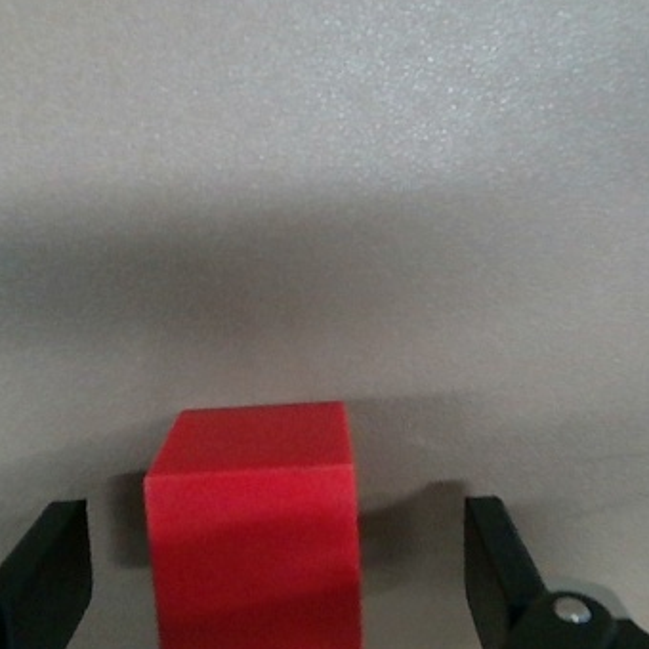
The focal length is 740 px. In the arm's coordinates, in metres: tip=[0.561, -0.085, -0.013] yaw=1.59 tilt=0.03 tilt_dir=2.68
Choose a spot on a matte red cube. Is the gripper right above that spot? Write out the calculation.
Matte red cube: pixel (256, 533)
Spot straight below the gripper: (276, 520)
Gap right in the picture ~ -0.002 m
Gap up in the picture ~ 0.016 m
Picture right, in the arm's axes = (cos(yaw), sin(yaw)) = (cos(1.59), sin(1.59)) = (-0.019, 1.000)
Picture up, in the arm's axes = (-sin(yaw), cos(yaw)) = (-1.000, -0.019)
Move = gap right * picture right + gap up * picture up = -0.002 * (-0.019, 1.000) + 0.016 * (-1.000, -0.019) = (-0.016, -0.002) m
Goal = tip + move = (0.561, -0.085) + (-0.016, -0.002) = (0.545, -0.087) m
Distance to move = sqrt((-0.016)**2 + (-0.002)**2) = 0.016 m
Lined up (within 0.02 m)? 0.016 < 0.02, so yes
